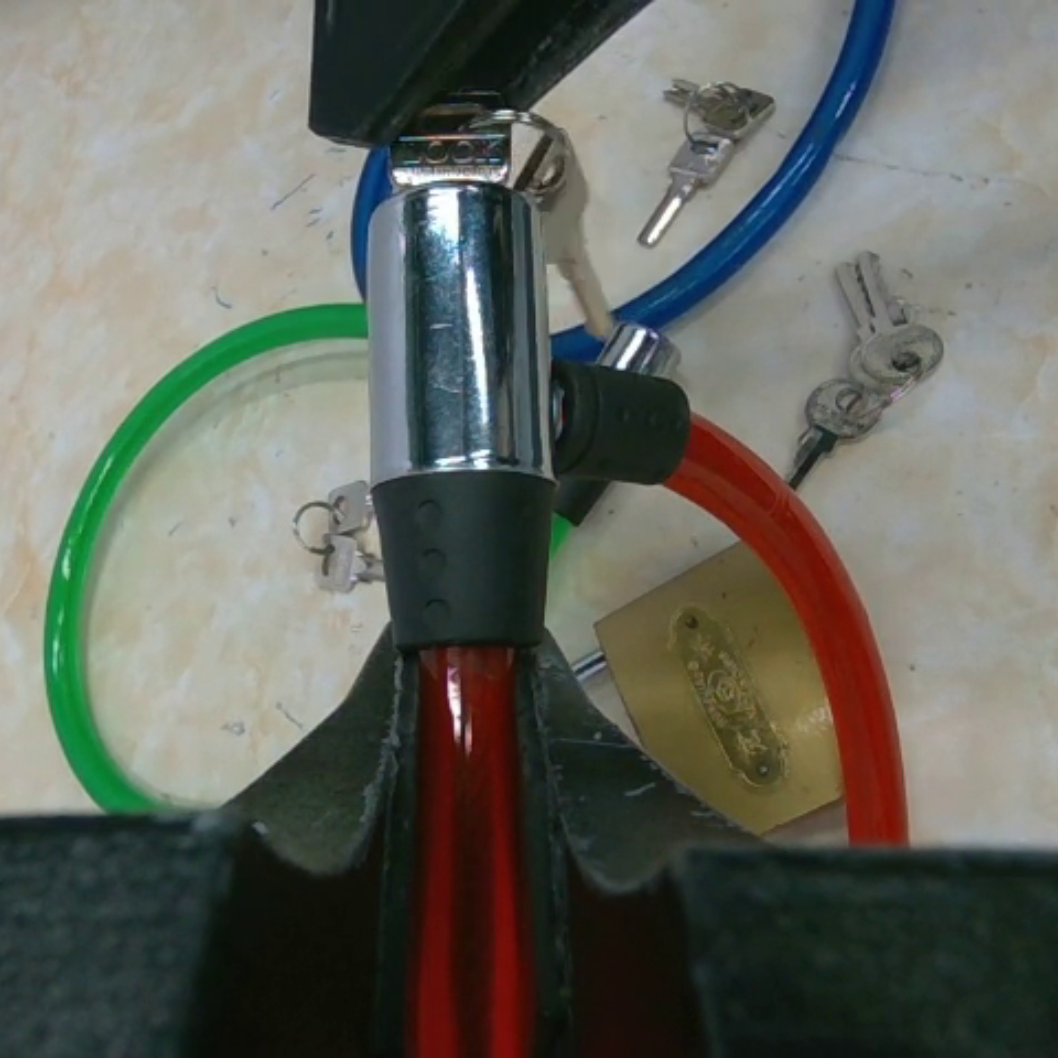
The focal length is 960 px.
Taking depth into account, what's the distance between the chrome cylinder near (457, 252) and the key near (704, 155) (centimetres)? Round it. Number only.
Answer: 21
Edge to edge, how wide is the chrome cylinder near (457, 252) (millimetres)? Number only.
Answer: 23
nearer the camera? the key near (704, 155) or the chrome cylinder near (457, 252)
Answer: chrome cylinder
